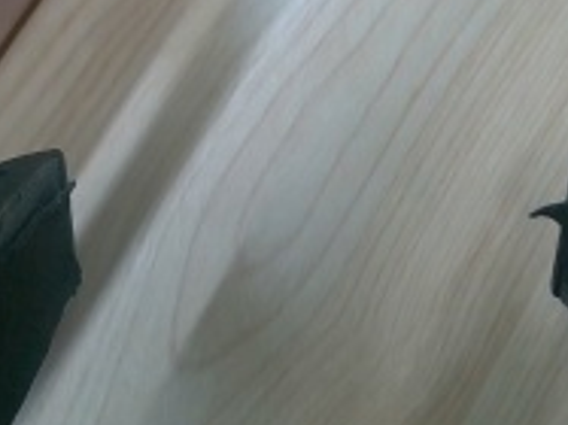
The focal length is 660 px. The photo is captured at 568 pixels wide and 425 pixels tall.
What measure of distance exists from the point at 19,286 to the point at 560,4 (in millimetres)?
111

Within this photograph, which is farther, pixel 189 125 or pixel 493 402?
pixel 189 125

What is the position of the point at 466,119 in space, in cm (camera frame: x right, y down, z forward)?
(3.5, -1.8, 12.6)

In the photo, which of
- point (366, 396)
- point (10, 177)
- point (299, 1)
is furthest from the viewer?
point (299, 1)

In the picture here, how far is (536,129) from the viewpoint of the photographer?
0.406ft

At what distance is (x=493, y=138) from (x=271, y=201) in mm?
43

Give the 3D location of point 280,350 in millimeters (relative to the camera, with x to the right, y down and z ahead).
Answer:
(-1, 25, 121)

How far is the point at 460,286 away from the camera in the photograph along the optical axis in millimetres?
119

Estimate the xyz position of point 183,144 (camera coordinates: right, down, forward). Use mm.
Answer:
(-20, -14, 134)

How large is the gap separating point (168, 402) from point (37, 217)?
0.05 meters

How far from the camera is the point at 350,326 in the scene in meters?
0.12

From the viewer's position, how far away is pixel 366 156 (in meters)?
0.13

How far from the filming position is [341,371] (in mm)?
118

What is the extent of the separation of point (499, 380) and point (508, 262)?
2.1 centimetres

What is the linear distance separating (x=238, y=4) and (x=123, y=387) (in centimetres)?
8.1

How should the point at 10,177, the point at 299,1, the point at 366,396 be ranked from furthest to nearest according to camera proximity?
the point at 299,1 > the point at 366,396 > the point at 10,177

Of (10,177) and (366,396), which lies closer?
(10,177)

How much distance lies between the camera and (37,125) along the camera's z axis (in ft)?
0.46

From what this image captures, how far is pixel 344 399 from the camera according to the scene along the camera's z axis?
11.7 centimetres

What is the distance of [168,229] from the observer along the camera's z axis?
0.13 meters

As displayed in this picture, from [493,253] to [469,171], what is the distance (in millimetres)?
16

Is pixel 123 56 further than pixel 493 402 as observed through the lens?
Yes

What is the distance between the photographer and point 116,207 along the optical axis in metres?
0.13
